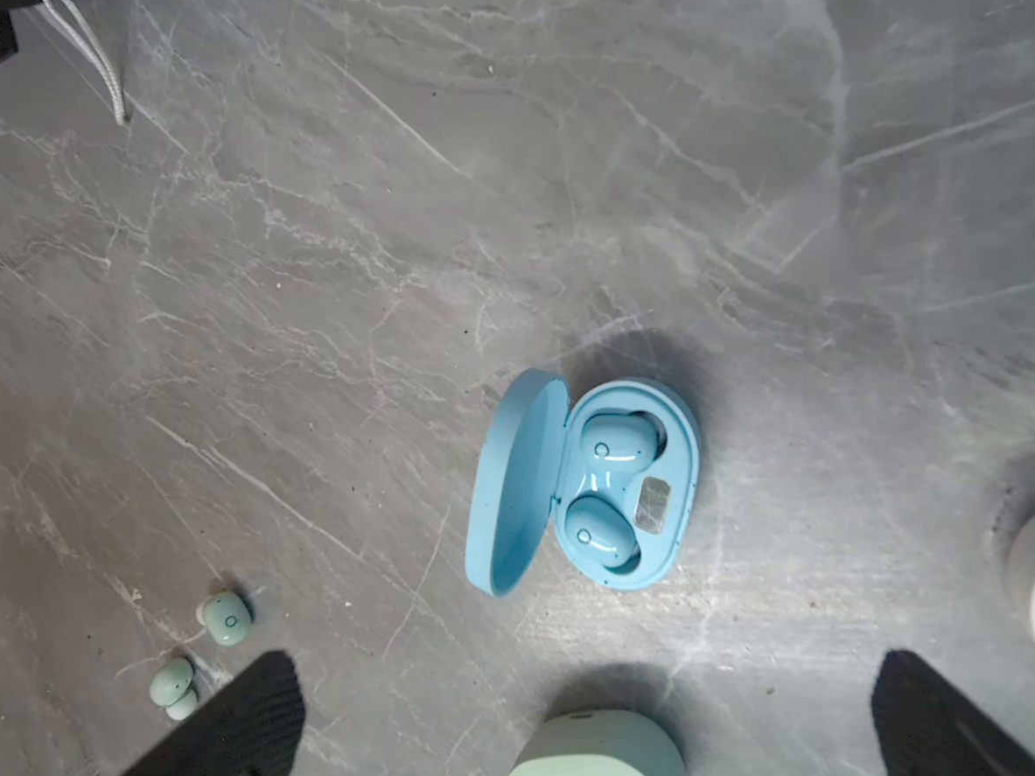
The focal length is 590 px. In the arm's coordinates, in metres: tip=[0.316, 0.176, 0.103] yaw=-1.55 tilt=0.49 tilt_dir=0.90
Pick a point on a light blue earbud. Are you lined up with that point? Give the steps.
Light blue earbud: at (597, 530)
Where the gripper would land: (678, 504)
Error right in the picture: about -0.022 m
Error up in the picture: about -0.010 m
Picture right, in the arm's axes = (cos(yaw), sin(yaw)) = (cos(-1.55), sin(-1.55)) = (0.021, -1.000)
Picture up, in the arm's axes = (-sin(yaw), cos(yaw)) = (1.000, 0.021)
Move = error right * picture right + error up * picture up = -0.022 * (0.021, -1.000) + (-0.010) * (1.000, 0.021) = (-0.010, 0.022) m
New position = tip + move = (0.316, 0.176) + (-0.010, 0.022) = (0.306, 0.198) m
Distance to move = sqrt((-0.010)^2 + 0.022^2) = 0.024 m
Lined up (within 0.02 m)? 0.024 >= 0.02, so no
